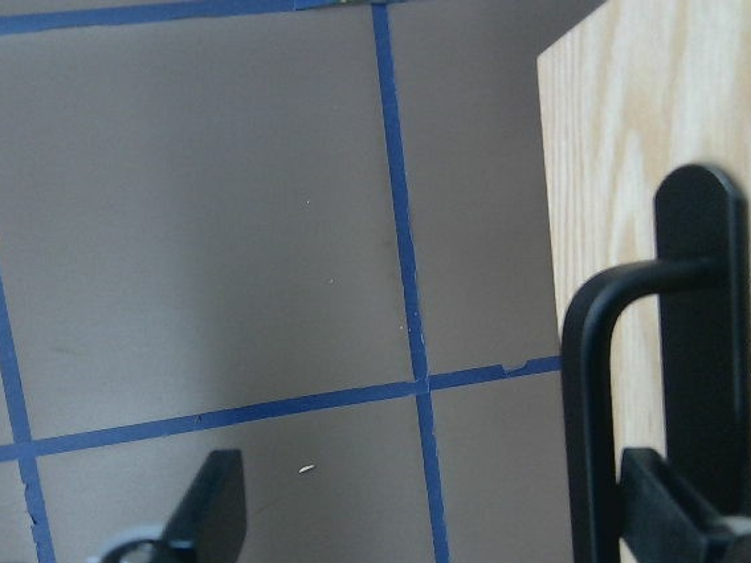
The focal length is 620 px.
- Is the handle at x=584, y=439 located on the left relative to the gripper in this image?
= no
